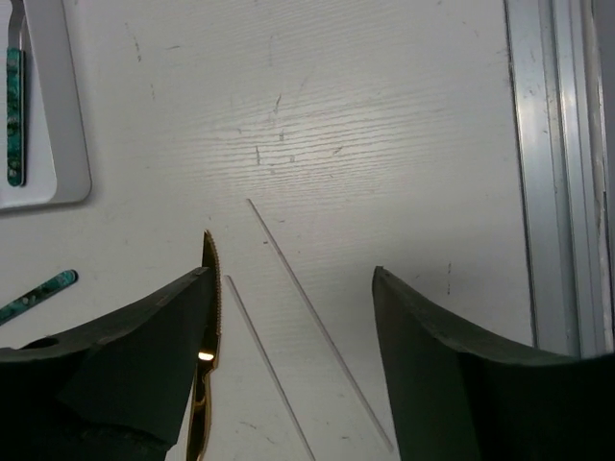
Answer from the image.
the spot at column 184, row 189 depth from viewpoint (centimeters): 31.1
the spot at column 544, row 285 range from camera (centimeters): 27.6
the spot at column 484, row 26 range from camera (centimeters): 25.7
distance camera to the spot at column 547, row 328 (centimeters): 27.9
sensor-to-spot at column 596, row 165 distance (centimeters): 27.2
